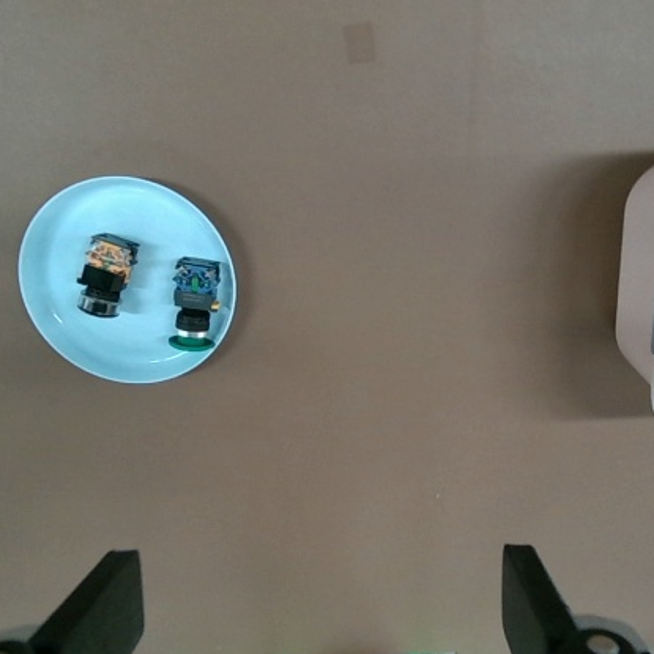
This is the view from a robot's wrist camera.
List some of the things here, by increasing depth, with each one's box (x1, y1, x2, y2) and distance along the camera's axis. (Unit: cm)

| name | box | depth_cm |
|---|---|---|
| small toy figure | [77, 233, 139, 318] | 50.2 |
| small toy figure | [169, 257, 221, 350] | 51.4 |
| light blue plate | [19, 177, 236, 383] | 55.6 |

